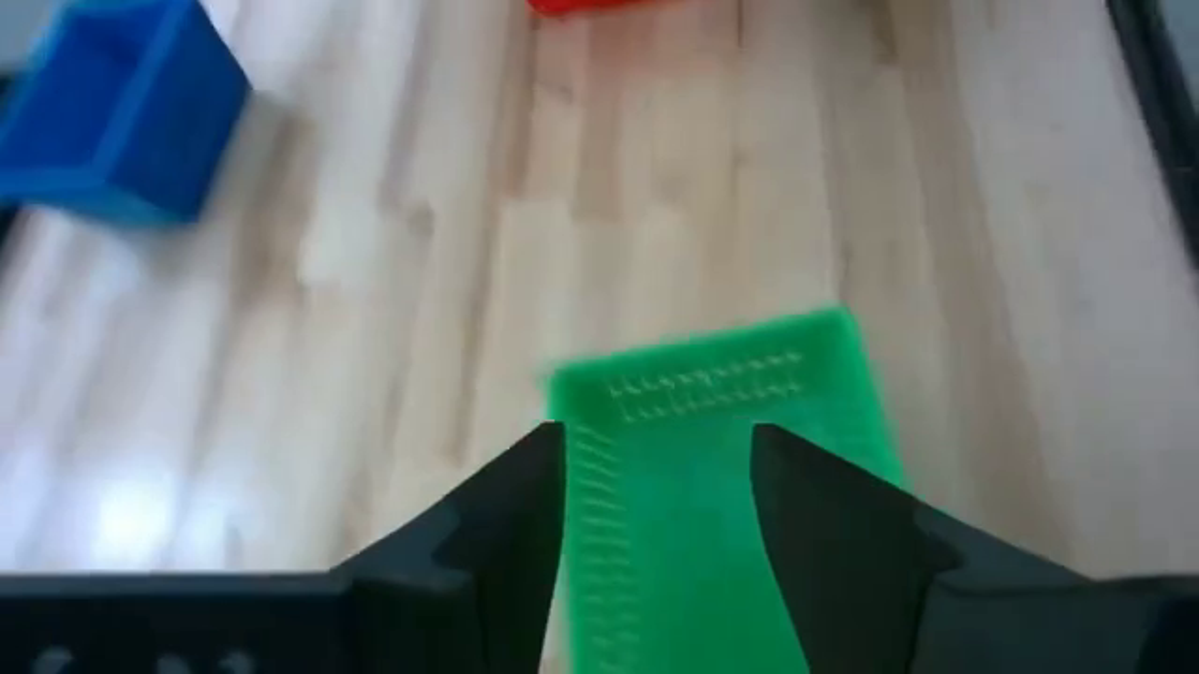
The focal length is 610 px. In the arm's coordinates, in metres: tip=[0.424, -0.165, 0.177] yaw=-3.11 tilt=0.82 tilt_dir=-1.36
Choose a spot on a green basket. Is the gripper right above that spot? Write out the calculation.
Green basket: pixel (660, 405)
Where the gripper would land: (704, 550)
Offset right in the picture ≈ -0.013 m
Offset up in the picture ≈ 0.055 m
Picture right, in the arm's axes = (cos(yaw), sin(yaw)) = (cos(-3.11), sin(-3.11)) = (-1.000, -0.032)
Picture up, in the arm's axes = (-sin(yaw), cos(yaw)) = (0.032, -1.000)
Move = offset right · picture right + offset up · picture up = -0.013 · (-1.000, -0.032) + 0.055 · (0.032, -1.000) = (0.015, -0.055) m
Target = tip + move = (0.424, -0.165) + (0.015, -0.055) = (0.439, -0.220) m
Distance to move = √(0.015² + (-0.055)²) = 0.057 m
Lined up (within 0.02 m)? 0.057 ≥ 0.02, so no
